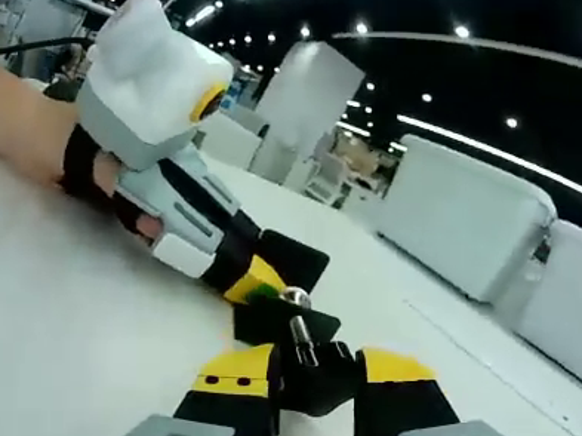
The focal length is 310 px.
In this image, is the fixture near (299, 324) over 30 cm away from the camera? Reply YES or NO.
NO
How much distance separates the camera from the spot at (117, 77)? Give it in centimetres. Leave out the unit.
12.4
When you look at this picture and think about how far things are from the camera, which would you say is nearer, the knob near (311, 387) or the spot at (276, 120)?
knob near (311, 387)
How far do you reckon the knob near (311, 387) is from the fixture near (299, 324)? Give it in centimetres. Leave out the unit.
4.3
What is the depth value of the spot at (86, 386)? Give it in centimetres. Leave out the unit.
8.5
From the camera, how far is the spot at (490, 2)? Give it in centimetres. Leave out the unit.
192.8
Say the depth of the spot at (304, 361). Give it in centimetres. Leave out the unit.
10.7
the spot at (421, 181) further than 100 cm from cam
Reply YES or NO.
NO
